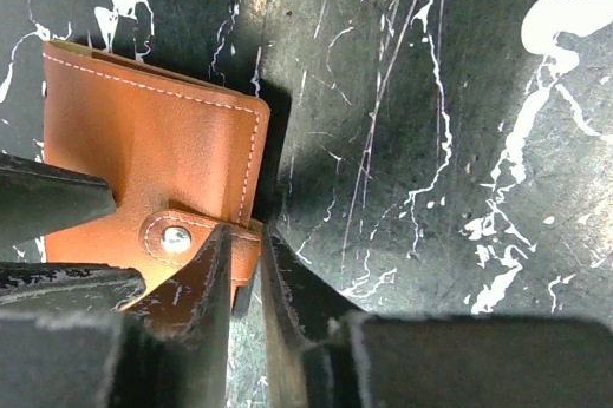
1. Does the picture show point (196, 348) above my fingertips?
No
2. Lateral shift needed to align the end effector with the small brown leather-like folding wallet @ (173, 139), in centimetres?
Left 2.3 cm
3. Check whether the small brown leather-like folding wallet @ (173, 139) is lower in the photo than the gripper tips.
No
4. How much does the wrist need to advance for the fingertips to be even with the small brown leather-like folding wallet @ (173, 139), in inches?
0.8 in
